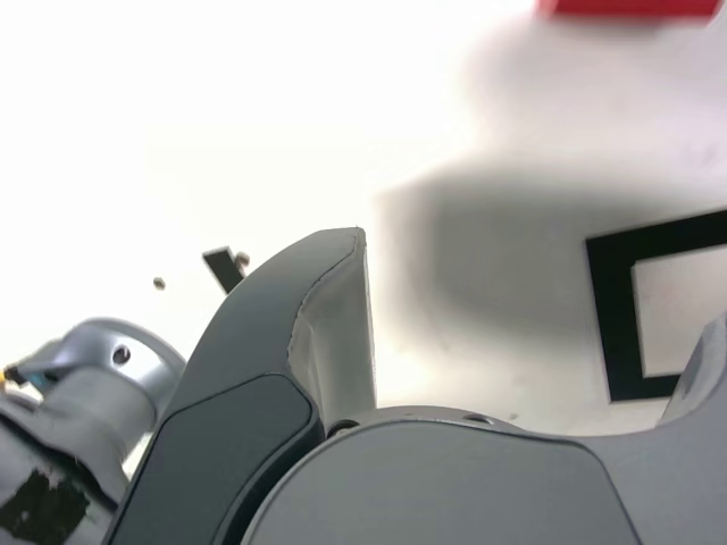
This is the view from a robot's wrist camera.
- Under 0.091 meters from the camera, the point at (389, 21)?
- Nope.
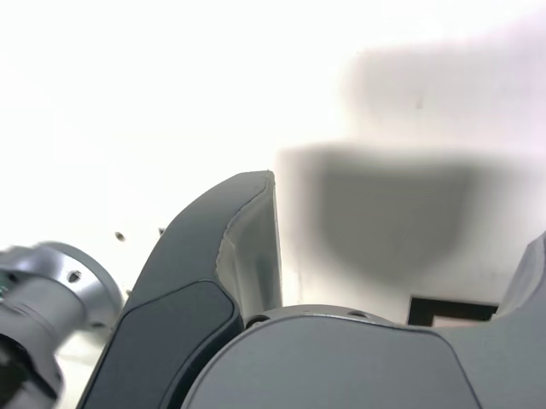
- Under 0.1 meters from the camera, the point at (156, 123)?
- Nope.
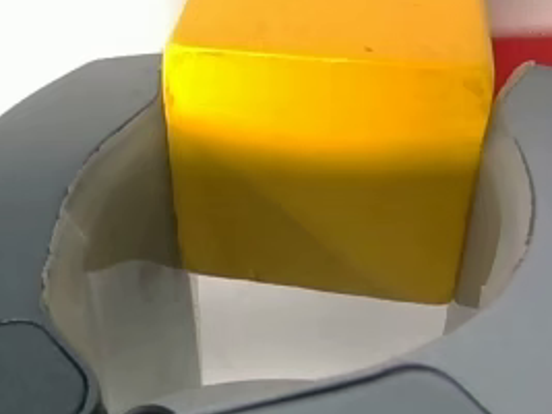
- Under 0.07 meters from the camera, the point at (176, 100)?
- Nope.
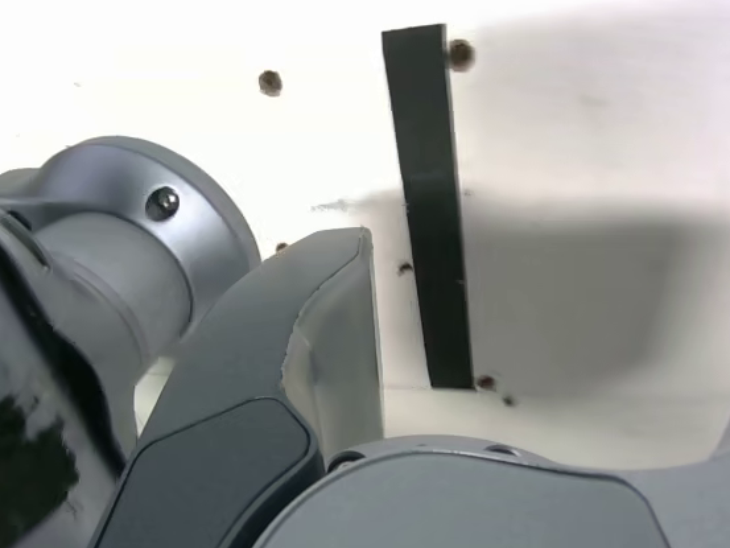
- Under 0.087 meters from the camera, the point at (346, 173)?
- Nope.
